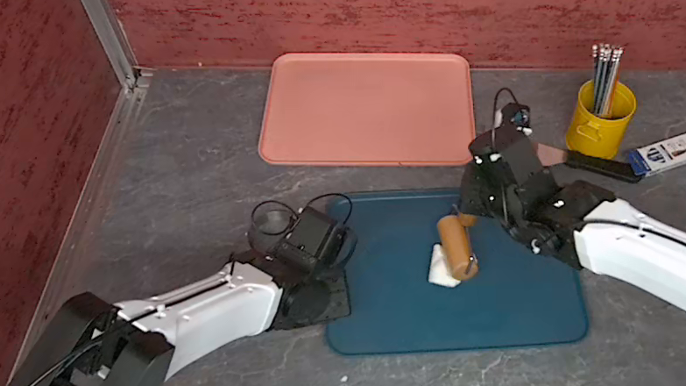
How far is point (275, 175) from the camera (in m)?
1.081
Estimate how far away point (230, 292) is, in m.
0.590
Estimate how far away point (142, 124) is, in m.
1.152
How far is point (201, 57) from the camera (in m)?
1.252
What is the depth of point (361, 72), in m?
1.232
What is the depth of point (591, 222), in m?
0.609
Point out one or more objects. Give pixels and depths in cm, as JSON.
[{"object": "teal tray", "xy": [513, 296], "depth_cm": 93.4}, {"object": "pink tray", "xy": [321, 108], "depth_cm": 118.1}, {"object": "white blue pencil box", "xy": [655, 156], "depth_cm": 109.5}, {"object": "metal dough scraper", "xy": [582, 161], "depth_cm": 108.5}, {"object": "yellow cup", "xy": [590, 133], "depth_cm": 104.2}]
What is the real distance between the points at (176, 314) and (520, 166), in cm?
36.6
